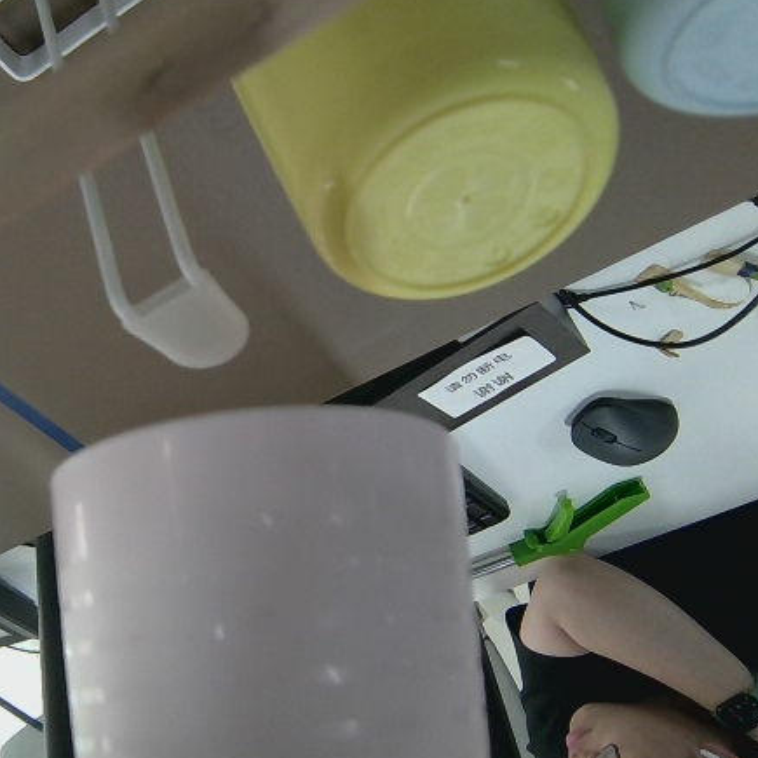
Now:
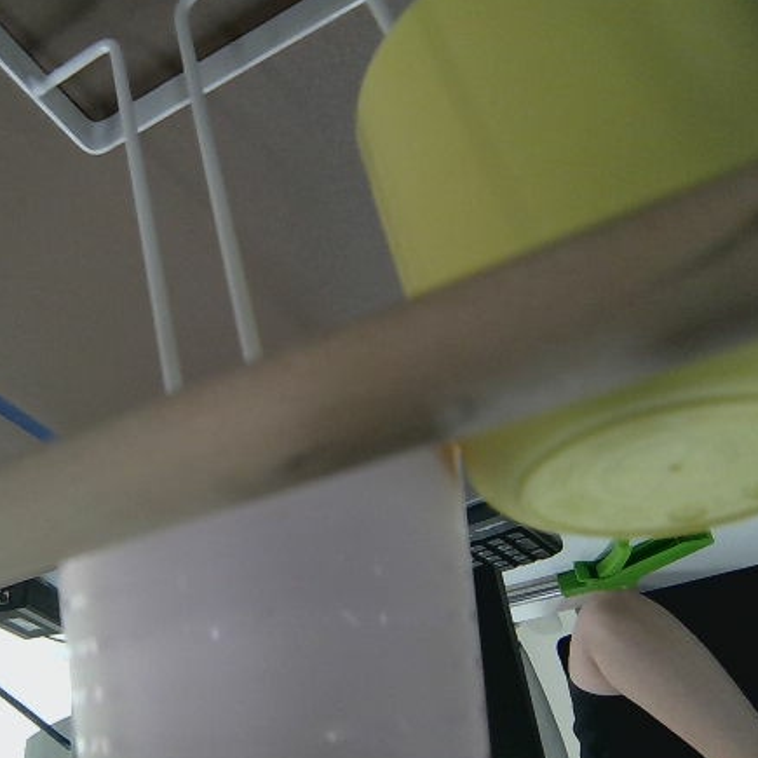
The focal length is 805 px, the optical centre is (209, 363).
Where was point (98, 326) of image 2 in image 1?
[40, 268]
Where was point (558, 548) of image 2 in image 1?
[505, 512]
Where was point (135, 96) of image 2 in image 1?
[57, 27]
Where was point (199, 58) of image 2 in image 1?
out of view
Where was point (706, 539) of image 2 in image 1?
[642, 494]
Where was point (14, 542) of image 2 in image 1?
out of view
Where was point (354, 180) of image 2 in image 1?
hidden
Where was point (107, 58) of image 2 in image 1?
out of view
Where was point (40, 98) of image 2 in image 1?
out of view
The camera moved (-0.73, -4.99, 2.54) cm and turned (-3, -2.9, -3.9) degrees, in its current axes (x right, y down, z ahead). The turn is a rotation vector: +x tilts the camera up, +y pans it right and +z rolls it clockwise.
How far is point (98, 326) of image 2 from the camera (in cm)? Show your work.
Same point in image 1: (40, 268)
Lens distortion: small
Without the rotation = (40, 268) rotated by (3, 2.9, 3.9) degrees = (89, 216)
Shift in y = 216 - 326 = -110 px
Pixels from centre = 216 - 363 = -147 px
Depth = (focal length × move down - pixels from centre × move ahead) / shift = (805 × (-4.99) - (-147) × 2.54) / (-110) = (-4016.95 - (-373.38)) / (-110) = -3643.57 / (-110) = 33.1 cm
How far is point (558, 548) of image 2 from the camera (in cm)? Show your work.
Same point in image 1: (505, 512)
Lens distortion: small
Without the rotation = (505, 512) rotated by (3, 2.9, 3.9) degrees = (540, 493)
Shift in y = 493 - 548 = -55 px
Pixels from centre = 493 - 363 = 130 px
Depth = (focal length × move down - pixels from centre × move ahead) / shift = (805 × (-4.99) - 130 × 2.54) / (-55) = (-4016.95 - 330.2) / (-55) = -4347.15 / (-55) = 79.0 cm
